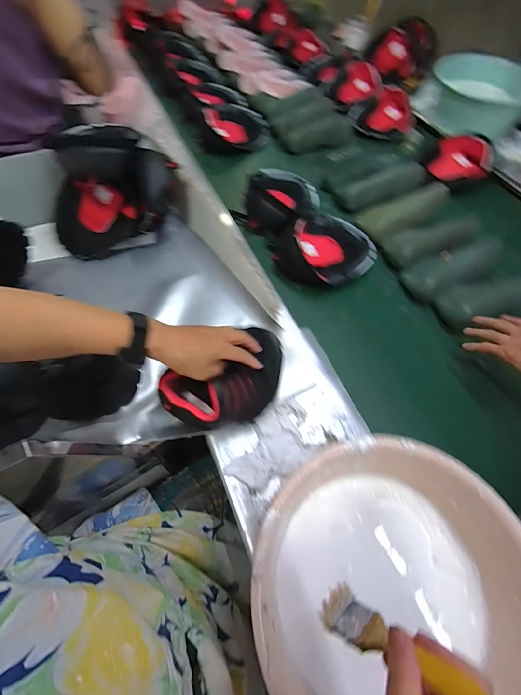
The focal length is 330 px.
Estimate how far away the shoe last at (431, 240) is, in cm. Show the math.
Endpoints: (384, 258), (478, 219)
Physical size ≈ 23.8 cm
Apparent size = √((478 − 384)² + (258 − 219)²) = 102 px
Depth = focal length × physical size / apparent size = 330 × 23.8 / 102 = 77.0 cm
